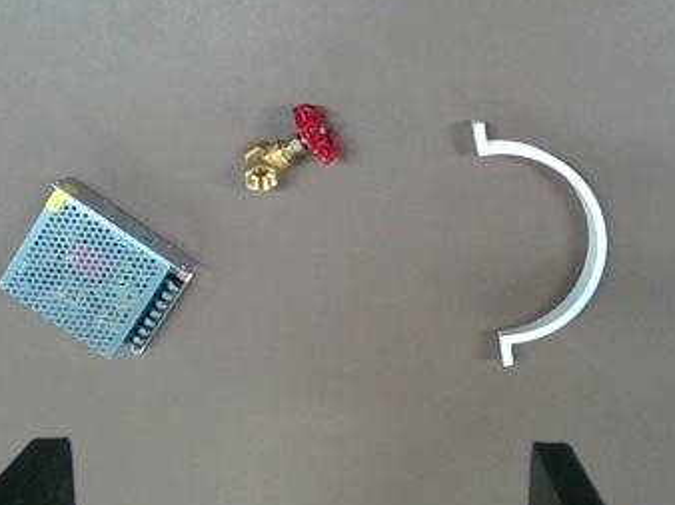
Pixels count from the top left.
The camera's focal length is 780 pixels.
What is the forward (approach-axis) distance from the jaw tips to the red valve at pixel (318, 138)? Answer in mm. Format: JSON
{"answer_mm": 424}

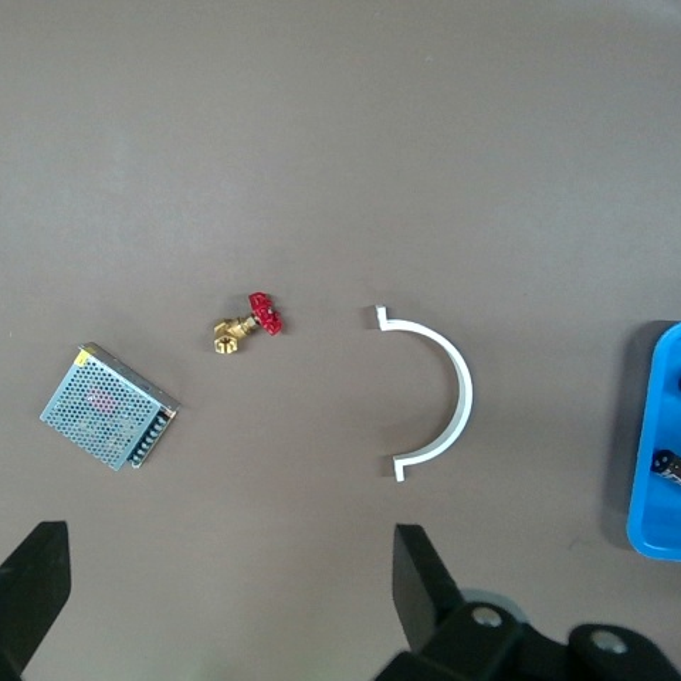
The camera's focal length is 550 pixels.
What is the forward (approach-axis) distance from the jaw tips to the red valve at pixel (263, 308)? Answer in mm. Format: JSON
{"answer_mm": 426}

